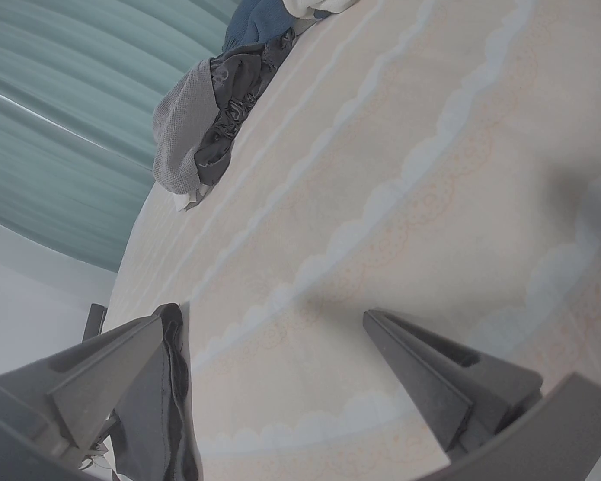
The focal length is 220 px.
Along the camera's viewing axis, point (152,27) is 74.7 centimetres out.
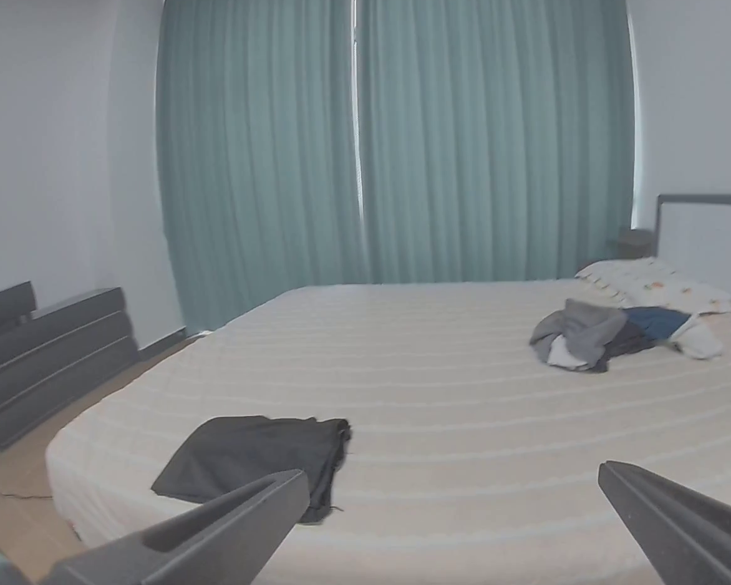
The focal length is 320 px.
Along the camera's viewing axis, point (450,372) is 73.0 centimetres out.
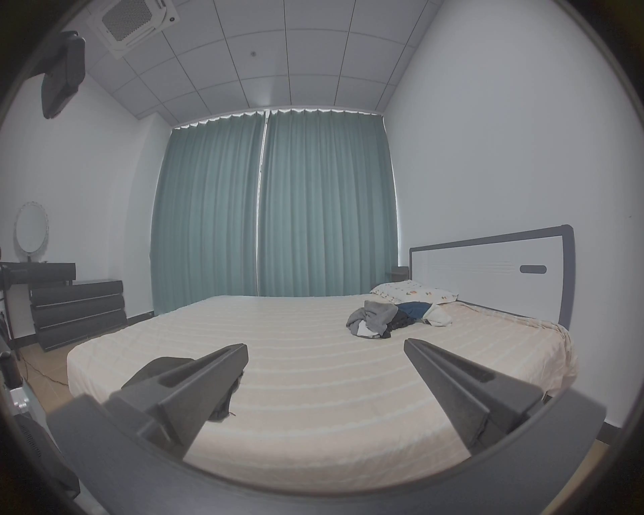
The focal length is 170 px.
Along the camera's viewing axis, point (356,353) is 57.3 centimetres out.
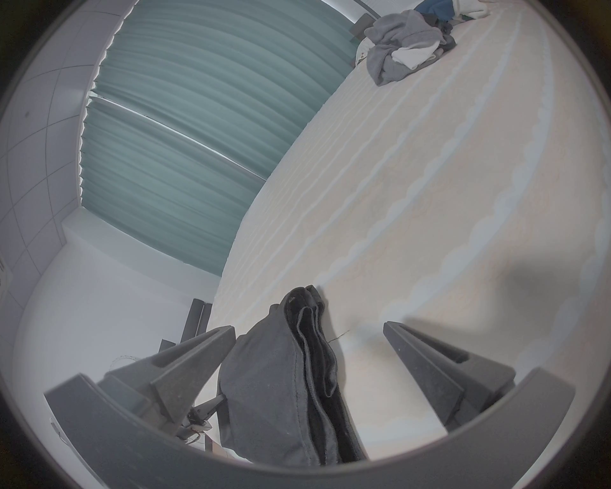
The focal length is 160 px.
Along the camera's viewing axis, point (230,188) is 154.0 centimetres out.
